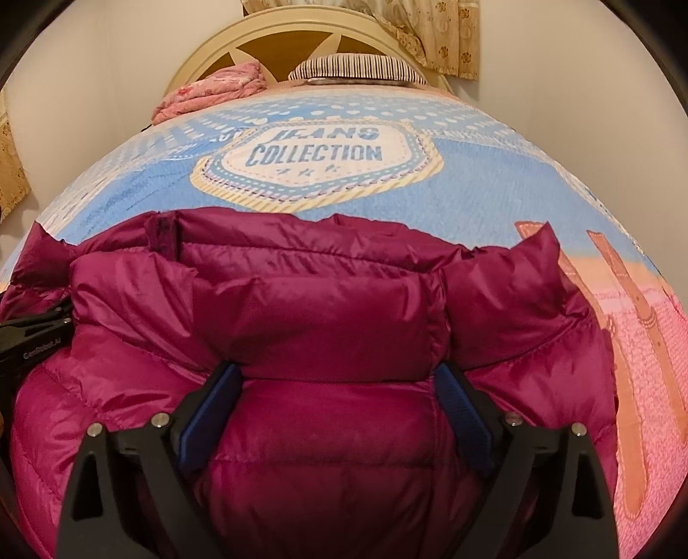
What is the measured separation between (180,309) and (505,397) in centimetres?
15.6

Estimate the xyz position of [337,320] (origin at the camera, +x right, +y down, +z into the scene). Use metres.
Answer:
(0.000, 0.010, 0.098)

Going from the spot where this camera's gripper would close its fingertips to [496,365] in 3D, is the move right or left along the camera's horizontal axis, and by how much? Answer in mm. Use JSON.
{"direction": "right", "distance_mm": 79}

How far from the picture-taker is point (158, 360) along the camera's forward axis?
0.353ft

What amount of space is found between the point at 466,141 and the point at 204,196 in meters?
0.403

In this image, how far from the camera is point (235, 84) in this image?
862 millimetres

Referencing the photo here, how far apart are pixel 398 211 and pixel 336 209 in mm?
52

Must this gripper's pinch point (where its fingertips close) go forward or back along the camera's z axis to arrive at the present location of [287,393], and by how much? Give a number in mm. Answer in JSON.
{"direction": "back", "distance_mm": 28}

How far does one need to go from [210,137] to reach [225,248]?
17.75 inches

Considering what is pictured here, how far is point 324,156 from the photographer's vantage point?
0.292m

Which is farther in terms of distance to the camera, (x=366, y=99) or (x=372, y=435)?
(x=366, y=99)

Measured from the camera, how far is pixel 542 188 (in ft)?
0.830

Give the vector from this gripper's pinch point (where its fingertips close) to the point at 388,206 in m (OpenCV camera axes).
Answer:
(0.043, -0.111, 0.085)

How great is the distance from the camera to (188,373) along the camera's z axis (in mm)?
108

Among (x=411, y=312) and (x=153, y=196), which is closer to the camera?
(x=411, y=312)

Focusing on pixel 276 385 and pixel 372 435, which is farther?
pixel 276 385

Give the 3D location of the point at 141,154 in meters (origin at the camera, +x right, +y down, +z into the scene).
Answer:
(-0.502, -0.357, 0.467)

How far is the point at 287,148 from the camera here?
1.028ft

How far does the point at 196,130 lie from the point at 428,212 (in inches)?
24.73

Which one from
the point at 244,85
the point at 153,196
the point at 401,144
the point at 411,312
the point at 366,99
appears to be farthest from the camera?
the point at 244,85

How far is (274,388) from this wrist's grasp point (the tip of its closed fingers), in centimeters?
3.8

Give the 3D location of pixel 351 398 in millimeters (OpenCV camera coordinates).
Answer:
(6, 42, 100)

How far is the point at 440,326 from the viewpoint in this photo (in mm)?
107

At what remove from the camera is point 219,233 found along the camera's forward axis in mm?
120

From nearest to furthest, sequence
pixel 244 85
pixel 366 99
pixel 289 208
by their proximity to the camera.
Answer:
pixel 289 208 < pixel 366 99 < pixel 244 85

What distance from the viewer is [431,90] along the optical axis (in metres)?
0.903

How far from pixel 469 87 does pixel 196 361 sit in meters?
1.896
